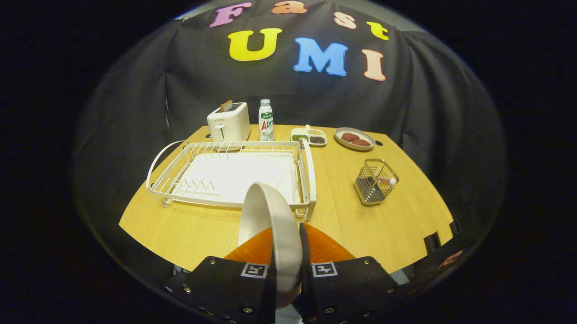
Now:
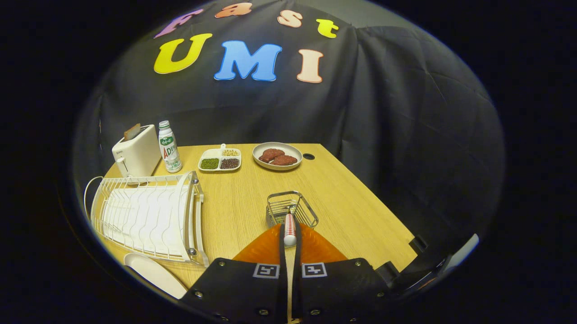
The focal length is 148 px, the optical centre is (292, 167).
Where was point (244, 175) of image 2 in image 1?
[331, 150]
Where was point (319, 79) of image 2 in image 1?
[383, 77]
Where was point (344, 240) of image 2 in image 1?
[407, 207]
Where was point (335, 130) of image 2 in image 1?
[398, 125]
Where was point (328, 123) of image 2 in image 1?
[392, 117]
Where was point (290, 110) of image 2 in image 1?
[361, 102]
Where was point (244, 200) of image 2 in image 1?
[335, 168]
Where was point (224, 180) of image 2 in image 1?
[315, 152]
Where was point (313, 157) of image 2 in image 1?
[381, 144]
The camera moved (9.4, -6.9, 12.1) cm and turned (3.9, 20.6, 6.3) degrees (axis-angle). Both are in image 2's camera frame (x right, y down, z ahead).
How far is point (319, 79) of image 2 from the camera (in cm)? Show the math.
In image 1: (383, 77)
Lens distortion: too large to triangulate
Estimated depth ≈ 78.4 cm
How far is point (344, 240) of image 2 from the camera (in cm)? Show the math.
In image 1: (407, 207)
Lens distortion: too large to triangulate
Estimated depth ≈ 28.5 cm
